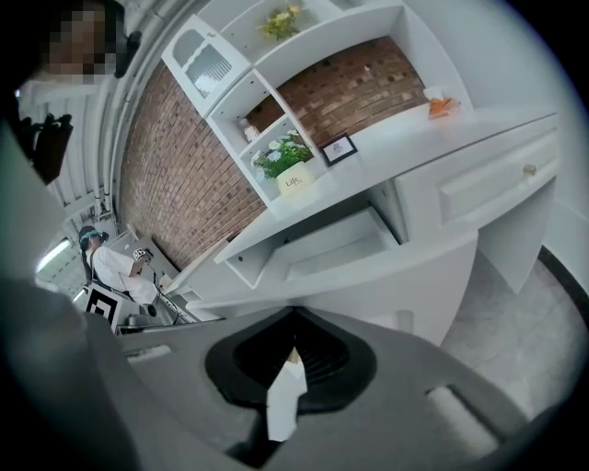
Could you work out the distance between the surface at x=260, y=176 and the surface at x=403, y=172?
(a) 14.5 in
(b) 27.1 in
a
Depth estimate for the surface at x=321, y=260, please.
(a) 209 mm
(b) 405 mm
b
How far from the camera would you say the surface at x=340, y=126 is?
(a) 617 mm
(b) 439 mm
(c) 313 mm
a
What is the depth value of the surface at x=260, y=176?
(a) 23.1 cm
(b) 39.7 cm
b
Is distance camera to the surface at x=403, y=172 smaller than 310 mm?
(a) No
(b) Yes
b
